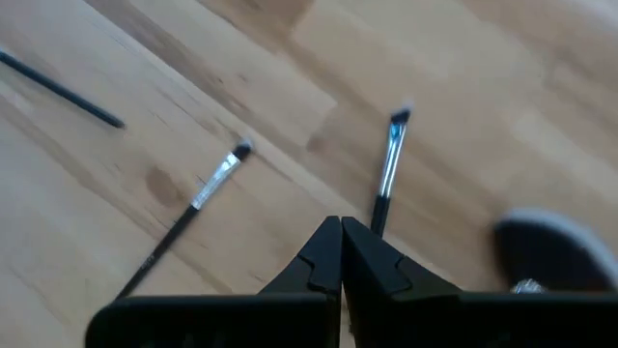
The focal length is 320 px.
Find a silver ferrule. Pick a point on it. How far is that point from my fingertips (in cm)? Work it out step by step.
Where the fingertips would meet: pixel (345, 228), depth ≈ 10.9 cm
Silver ferrule: pixel (230, 163), depth ≈ 19.4 cm
Forward = object depth − fingertip depth = 19.4 − 10.9 = 8.5 cm
Right of the fingertips ≈ -6.3 cm
Down from the fingertips ≈ -2.5 cm
Total distance = √(forward² + right² + down²) = √(8.5² + (-6.3)² + (-2.5)²) = 10.9 cm
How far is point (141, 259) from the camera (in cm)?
20.2
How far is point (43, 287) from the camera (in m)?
0.210
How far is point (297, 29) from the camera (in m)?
0.193
